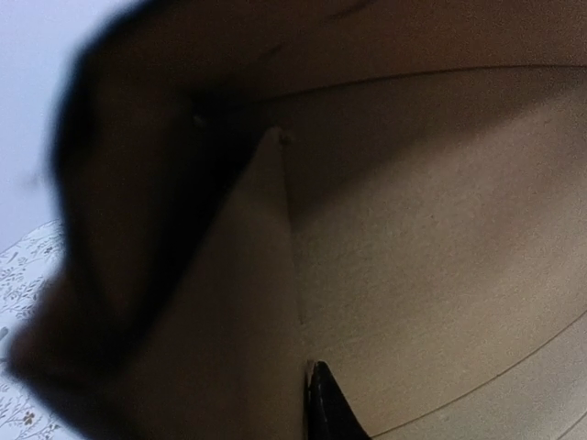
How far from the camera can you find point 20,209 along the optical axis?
1.198 feet

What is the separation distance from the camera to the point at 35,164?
357 millimetres

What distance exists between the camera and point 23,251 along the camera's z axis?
0.352m

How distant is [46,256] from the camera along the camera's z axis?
1.091ft

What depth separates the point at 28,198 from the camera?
0.369 meters

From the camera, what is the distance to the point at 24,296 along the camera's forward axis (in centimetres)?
27.7

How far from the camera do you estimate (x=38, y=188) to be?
0.374 m
